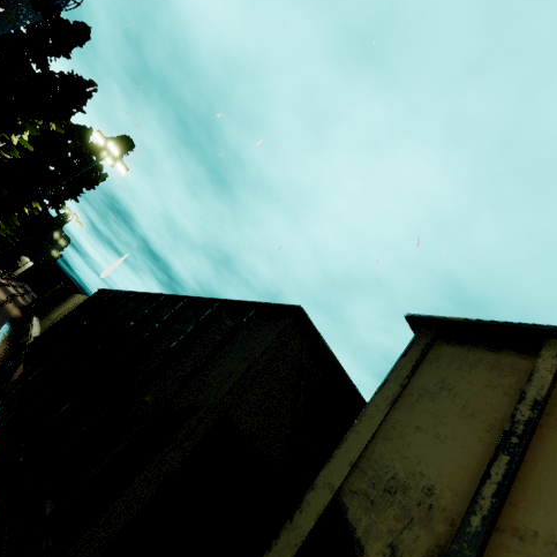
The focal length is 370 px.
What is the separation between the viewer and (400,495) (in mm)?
1676

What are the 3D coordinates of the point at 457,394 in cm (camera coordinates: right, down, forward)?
(86, 56, 193)

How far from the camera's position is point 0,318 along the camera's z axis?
73.3 feet

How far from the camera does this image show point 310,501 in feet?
6.07

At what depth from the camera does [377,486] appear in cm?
176

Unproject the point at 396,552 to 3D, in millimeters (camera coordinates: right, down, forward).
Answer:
(436, 1037, 1512)

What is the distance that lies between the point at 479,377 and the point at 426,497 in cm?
64

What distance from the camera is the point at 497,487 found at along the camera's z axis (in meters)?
1.48

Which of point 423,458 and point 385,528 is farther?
point 423,458

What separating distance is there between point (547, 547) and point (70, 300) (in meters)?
21.8

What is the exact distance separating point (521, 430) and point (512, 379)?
301 mm

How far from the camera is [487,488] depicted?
58.8 inches

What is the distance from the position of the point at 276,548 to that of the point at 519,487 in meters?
1.04

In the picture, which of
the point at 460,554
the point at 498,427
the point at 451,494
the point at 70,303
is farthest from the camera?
the point at 70,303

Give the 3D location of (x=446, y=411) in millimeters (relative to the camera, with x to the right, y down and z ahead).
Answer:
(791, 624, 1884)

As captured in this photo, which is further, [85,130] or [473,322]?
[85,130]

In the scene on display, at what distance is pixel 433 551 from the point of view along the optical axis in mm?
1456

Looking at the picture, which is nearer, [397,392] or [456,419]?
[456,419]

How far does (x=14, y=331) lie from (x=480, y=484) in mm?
28140

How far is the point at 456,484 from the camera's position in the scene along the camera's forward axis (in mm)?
1600

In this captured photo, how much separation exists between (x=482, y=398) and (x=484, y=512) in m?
0.54

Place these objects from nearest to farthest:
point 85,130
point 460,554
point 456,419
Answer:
point 460,554 < point 456,419 < point 85,130

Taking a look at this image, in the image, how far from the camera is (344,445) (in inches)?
79.1
